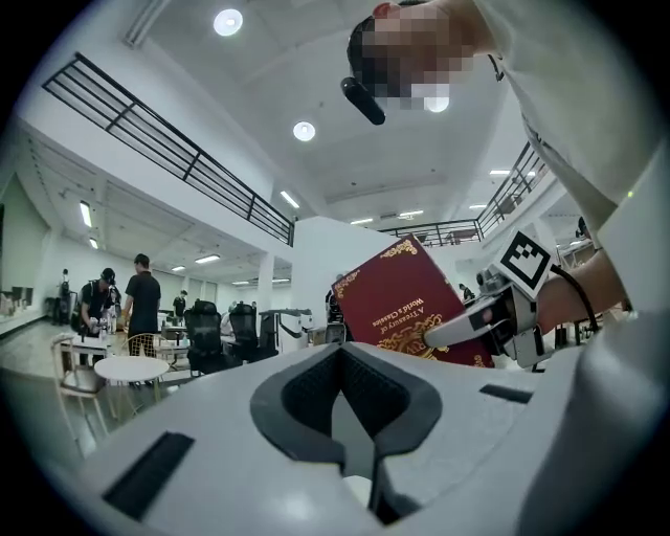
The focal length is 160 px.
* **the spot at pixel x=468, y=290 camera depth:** 406 centimetres.
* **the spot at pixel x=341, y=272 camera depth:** 364 centimetres.
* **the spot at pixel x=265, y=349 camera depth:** 221 centimetres.
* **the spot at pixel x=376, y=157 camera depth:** 489 centimetres.
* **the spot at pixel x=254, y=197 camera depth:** 331 centimetres.
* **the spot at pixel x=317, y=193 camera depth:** 624 centimetres.
